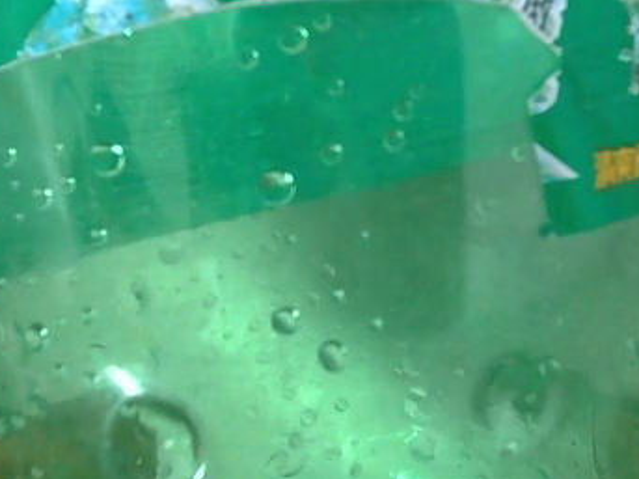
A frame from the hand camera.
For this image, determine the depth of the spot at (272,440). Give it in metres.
About 0.049 metres
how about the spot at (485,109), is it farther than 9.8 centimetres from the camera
No
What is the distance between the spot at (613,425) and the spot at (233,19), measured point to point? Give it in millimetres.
About 37 millimetres
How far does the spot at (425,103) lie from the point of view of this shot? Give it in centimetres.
About 4.5 centimetres
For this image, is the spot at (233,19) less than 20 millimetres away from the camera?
No
